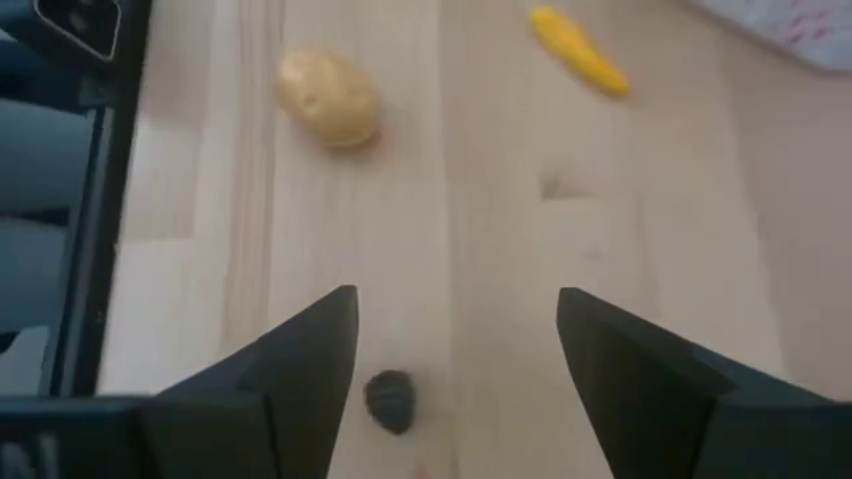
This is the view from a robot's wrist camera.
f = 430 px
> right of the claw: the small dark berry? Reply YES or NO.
NO
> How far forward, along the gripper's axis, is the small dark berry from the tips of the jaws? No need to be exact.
5 cm
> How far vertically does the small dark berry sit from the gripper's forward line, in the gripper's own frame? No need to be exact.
down: 7 cm
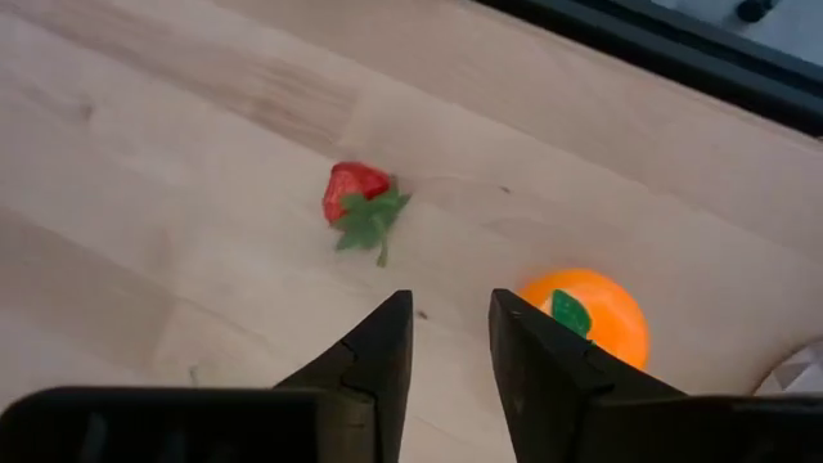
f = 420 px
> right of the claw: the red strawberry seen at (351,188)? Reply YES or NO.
NO
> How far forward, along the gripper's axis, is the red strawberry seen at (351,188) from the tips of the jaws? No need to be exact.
7 cm
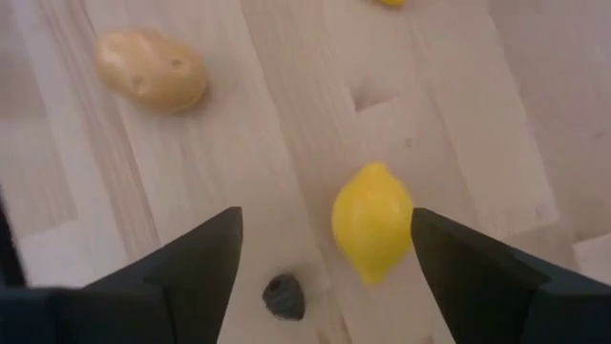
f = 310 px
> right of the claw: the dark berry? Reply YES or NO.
NO
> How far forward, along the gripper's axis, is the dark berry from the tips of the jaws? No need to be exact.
4 cm
